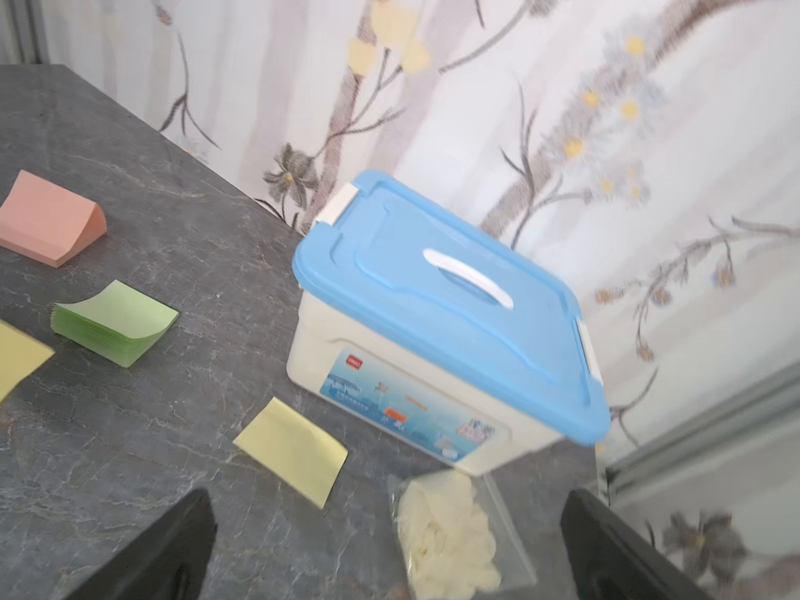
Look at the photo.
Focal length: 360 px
Question: From the image, estimate how long the pale yellow page @ (288,444) really is.
(A) 106mm
(B) 218mm
Answer: A

Question: Range to the pale yellow page @ (288,444)?
(A) 712mm
(B) 202mm
(C) 380mm
Answer: C

